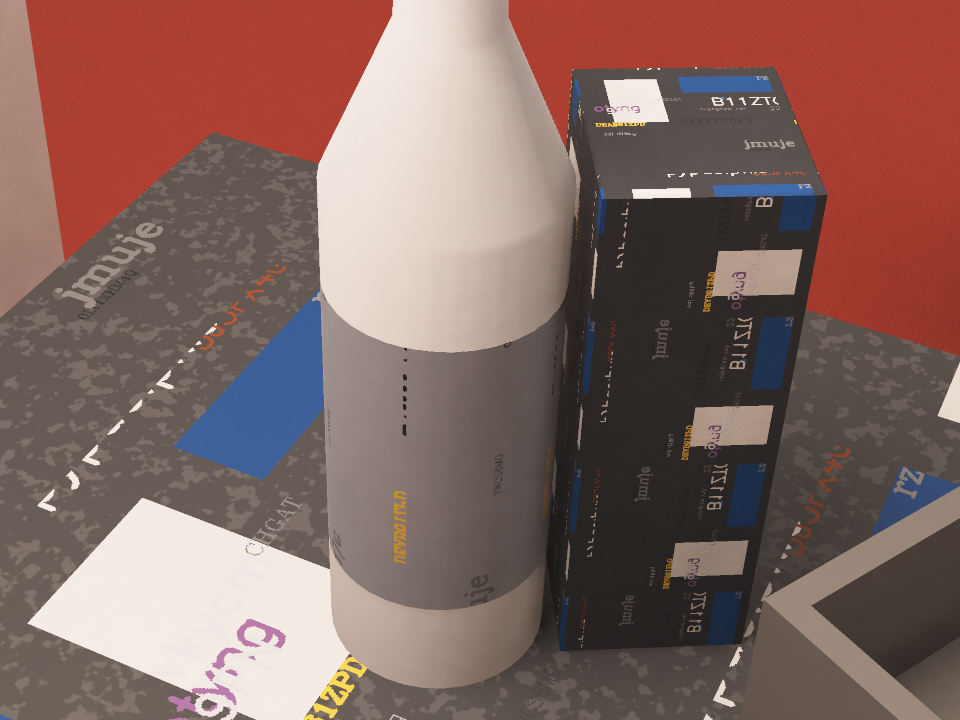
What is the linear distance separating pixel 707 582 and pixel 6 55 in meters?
0.492

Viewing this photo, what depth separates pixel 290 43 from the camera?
2767 mm

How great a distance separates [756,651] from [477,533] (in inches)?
3.76

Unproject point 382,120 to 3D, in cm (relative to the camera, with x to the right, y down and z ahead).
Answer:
(-2.7, -6.6, 47.4)

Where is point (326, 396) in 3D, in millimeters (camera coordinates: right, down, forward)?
(-49, 12, 547)

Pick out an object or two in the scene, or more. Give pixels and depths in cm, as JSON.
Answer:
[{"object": "box", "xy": [676, 348], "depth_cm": 52.5}]

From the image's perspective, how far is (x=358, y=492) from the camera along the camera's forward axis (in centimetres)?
55.1

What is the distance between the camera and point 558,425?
0.599 meters

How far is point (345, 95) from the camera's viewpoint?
2.650 m

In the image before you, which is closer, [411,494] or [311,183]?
[411,494]

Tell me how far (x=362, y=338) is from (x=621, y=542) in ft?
0.415

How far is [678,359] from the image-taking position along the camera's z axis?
528 millimetres

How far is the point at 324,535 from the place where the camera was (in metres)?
0.651

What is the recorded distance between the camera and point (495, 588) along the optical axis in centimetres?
57.2

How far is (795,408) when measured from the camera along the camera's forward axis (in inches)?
28.20

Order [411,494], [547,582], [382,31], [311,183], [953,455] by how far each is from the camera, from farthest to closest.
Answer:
[382,31], [311,183], [953,455], [547,582], [411,494]

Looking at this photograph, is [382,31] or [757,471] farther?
[382,31]

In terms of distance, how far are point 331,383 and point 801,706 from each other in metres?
0.177
